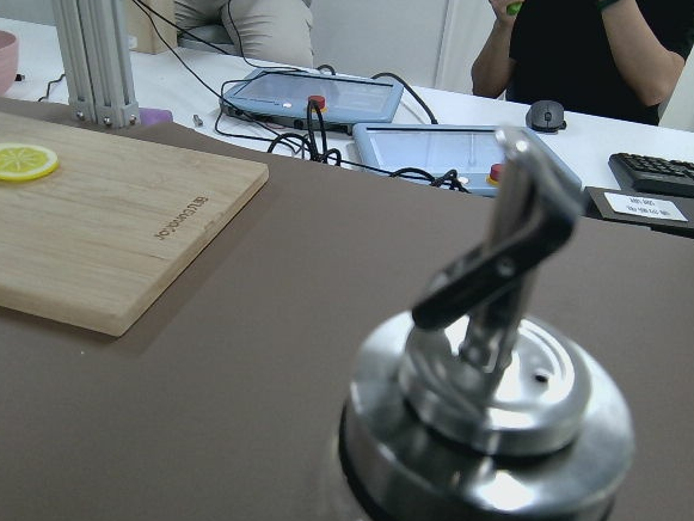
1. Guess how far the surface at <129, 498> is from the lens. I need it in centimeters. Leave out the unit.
25.1
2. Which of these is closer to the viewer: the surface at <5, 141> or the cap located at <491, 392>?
cap located at <491, 392>
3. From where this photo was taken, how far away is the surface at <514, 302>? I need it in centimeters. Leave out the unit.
8.7
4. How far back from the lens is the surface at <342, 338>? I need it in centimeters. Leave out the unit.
35.1
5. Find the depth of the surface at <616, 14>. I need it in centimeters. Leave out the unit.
112.7
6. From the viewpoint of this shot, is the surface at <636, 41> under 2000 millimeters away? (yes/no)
Yes
